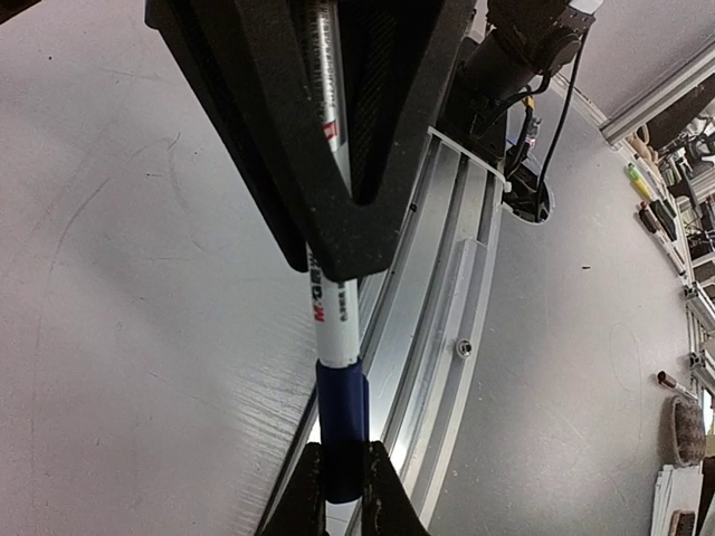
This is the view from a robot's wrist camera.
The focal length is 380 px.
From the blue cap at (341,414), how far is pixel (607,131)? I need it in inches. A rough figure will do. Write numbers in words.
twenty-five inches
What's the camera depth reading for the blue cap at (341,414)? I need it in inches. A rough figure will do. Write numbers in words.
three inches
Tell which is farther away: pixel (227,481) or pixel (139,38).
pixel (139,38)
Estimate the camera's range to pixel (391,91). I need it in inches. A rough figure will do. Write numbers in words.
three inches
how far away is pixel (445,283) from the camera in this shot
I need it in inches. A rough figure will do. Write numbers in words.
ten inches
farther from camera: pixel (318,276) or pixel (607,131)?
pixel (607,131)
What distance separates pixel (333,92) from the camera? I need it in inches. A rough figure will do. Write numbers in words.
three inches
